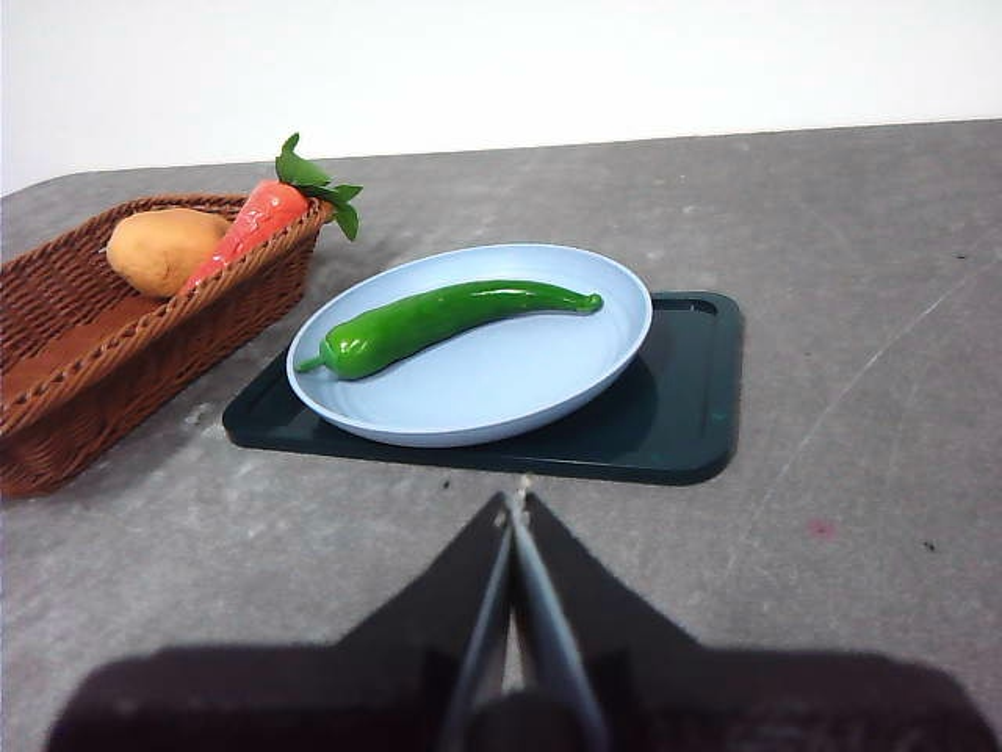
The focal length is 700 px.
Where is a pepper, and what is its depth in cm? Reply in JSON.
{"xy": [384, 336], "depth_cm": 38.7}
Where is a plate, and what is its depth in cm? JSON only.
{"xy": [495, 383], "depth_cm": 37.5}
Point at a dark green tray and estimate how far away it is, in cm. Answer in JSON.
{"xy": [663, 426], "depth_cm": 32.9}
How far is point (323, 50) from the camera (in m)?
0.726
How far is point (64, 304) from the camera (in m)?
0.486
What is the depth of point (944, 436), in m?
0.303
